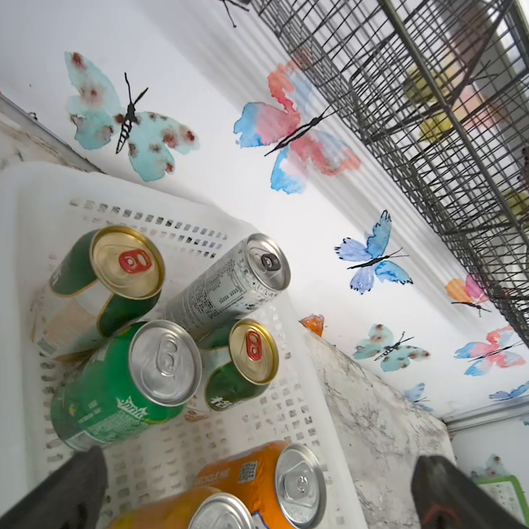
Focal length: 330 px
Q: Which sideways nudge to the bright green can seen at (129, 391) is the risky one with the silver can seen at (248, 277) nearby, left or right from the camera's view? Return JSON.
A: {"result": "right"}
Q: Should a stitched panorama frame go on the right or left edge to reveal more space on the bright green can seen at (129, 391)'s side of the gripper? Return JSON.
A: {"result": "left"}
